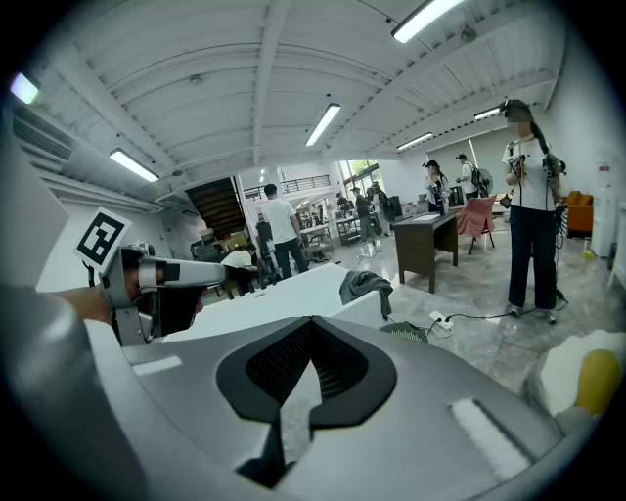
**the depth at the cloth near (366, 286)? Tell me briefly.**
Estimated at 0.82 metres.

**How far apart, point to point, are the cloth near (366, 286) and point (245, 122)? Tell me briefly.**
Around 2.80 metres, point to point.

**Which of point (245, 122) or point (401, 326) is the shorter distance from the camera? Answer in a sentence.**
Point (401, 326) sits closer.

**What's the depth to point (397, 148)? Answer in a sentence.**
Its depth is about 3.63 metres.

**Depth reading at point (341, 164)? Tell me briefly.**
Maybe 5.13 metres.

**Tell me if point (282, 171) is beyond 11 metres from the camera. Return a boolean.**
false

